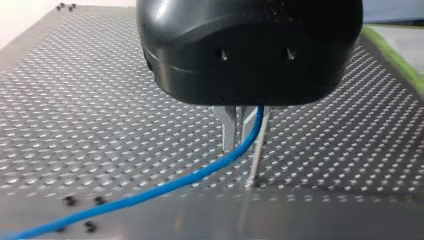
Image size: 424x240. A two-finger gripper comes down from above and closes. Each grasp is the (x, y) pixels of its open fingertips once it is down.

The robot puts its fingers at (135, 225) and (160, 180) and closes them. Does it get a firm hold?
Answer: Yes

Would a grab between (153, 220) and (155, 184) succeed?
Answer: Yes

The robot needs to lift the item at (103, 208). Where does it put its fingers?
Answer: [[146, 215], [150, 188]]

